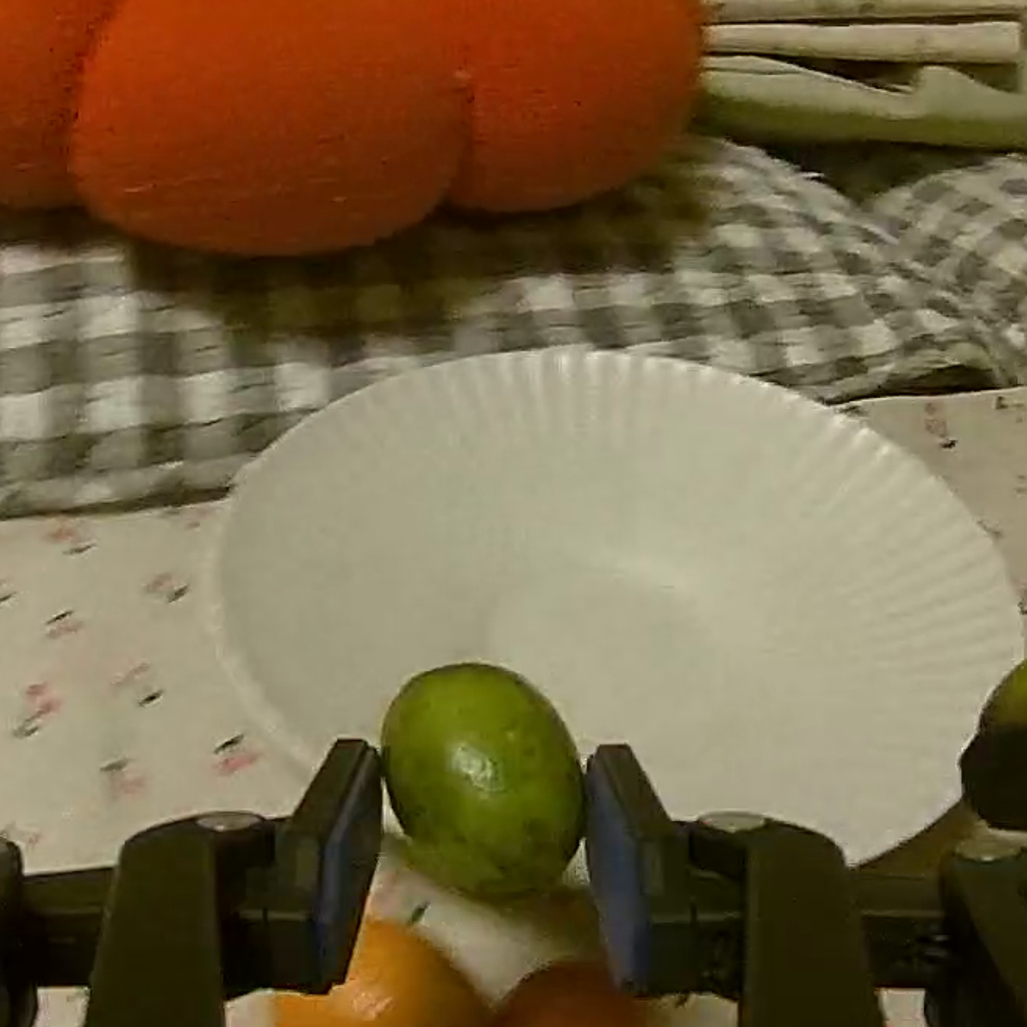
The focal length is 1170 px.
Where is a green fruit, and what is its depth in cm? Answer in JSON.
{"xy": [486, 779], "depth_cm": 14.4}
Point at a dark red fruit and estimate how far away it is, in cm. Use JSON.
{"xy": [579, 1026], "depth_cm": 20.2}
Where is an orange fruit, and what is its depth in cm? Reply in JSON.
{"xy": [384, 1002], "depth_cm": 19.8}
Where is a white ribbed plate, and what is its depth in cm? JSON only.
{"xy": [657, 479], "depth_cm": 36.2}
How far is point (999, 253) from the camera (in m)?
0.512
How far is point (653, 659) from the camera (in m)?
0.321
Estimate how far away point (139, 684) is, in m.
0.302
